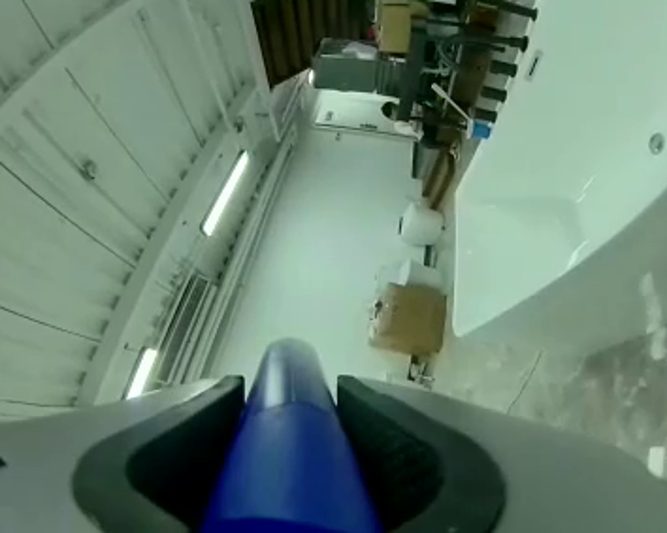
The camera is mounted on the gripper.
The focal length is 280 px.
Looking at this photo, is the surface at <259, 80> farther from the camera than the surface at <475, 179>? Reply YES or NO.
YES
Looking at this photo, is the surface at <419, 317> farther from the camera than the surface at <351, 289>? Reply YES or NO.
NO
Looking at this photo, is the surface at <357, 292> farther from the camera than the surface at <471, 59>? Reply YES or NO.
YES
